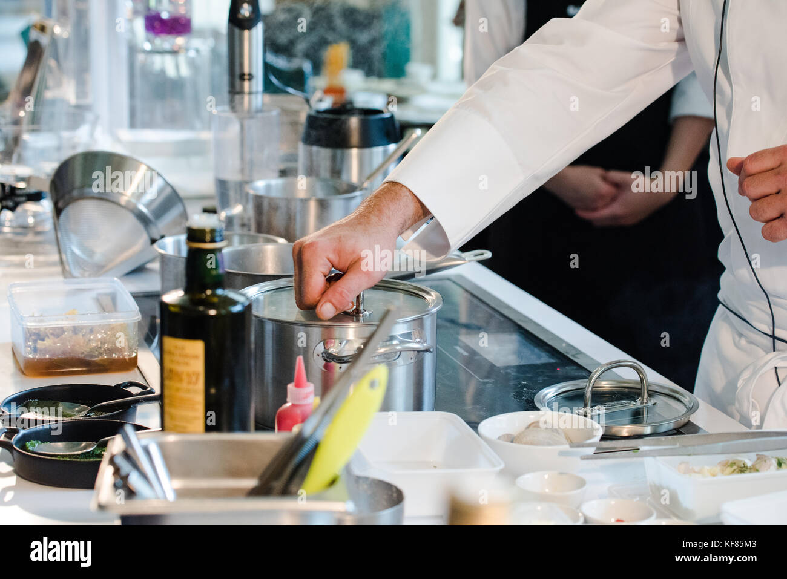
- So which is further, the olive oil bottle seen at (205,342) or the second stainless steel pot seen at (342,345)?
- The second stainless steel pot
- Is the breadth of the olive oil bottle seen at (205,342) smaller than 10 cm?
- Yes
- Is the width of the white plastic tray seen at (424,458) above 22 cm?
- No
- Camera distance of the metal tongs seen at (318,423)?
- 120 cm
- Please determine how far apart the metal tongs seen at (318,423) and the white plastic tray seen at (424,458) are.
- 32 cm
